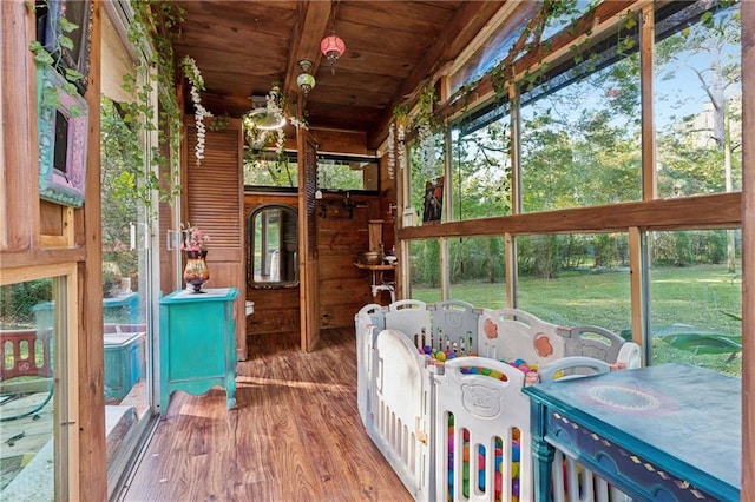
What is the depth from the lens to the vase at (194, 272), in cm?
263.3
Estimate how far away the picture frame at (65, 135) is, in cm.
98.3
